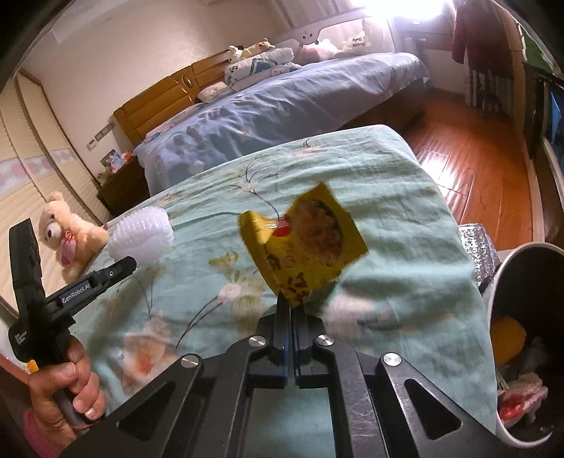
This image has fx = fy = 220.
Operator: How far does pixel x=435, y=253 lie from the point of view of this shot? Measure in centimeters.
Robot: 12.2
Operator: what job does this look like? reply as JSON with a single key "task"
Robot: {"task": "picking up trash and putting it in the bin"}
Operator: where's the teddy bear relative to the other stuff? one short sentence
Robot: The teddy bear is on the far left, next to the crumpled white thing.
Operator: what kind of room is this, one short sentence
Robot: It's a bedroom with wooden flooring.
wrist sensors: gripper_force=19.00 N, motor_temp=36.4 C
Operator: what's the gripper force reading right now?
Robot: 19.00 N
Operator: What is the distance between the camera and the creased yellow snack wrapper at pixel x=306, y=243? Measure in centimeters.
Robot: 10.4
